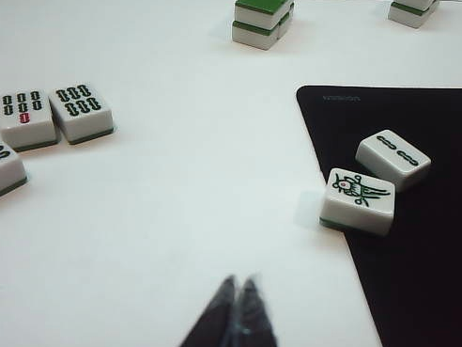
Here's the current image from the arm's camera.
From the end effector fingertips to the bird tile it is 178mm.
